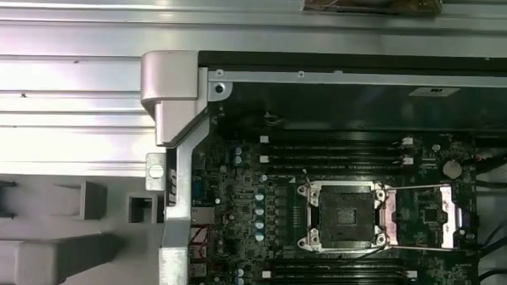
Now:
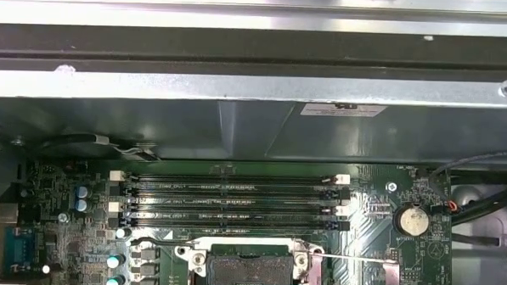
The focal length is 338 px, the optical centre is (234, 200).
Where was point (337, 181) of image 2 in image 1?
[404, 142]
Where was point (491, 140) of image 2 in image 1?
[506, 111]
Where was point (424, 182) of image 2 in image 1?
[457, 144]
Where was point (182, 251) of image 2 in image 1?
[302, 190]
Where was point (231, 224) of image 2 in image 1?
[333, 172]
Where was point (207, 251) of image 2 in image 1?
[319, 190]
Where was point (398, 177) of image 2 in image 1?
[440, 141]
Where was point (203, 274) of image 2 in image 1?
[316, 205]
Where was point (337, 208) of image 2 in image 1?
[405, 159]
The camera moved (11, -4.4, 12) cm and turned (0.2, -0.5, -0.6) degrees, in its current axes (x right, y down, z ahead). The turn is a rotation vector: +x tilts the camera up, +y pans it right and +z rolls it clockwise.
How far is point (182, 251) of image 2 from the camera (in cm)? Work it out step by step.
Same point in image 1: (302, 190)
Lens distortion: small
With the camera's turn undone = (302, 190) rotated by (-0.2, 0.5, 0.6) degrees = (305, 192)
Parallax in x = 305 − 182 = 123 px
Pixels from centre = 305 − 234 = 71 px
Depth = (focal length × move right − pixels from centre × move ahead) / parallax = (338 × 11 − 71 × 12) / 123 = (3718 − 852) / 123 = 2866 / 123 = 23.3 cm
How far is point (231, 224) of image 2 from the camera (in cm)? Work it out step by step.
Same point in image 1: (333, 172)
Lens distortion: small
With the camera's turn undone = (333, 172) rotated by (-0.2, 0.5, 0.6) degrees = (336, 174)
Parallax in x = 336 − 231 = 105 px
Pixels from centre = 336 − 234 = 102 px
Depth = (focal length × move right − pixels from centre × move ahead) / parallax = (338 × 11 − 102 × 12) / 105 = (3718 − 1224) / 105 = 2494 / 105 = 23.8 cm
